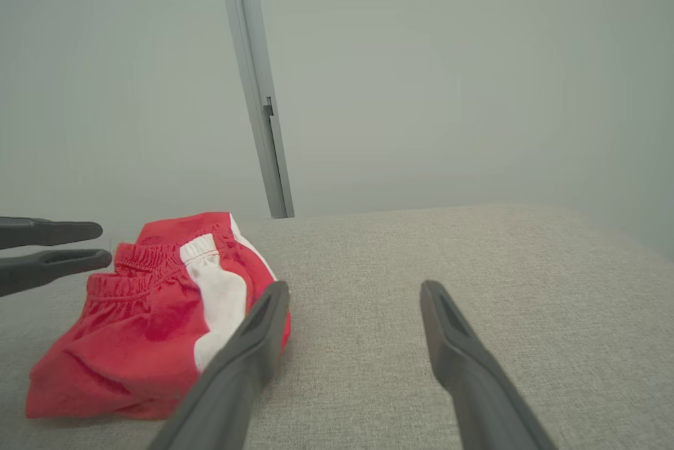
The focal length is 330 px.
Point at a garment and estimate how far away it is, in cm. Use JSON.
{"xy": [167, 307], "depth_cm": 18.9}
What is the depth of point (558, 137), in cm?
66.7
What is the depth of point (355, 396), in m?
0.20
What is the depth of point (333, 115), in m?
0.66
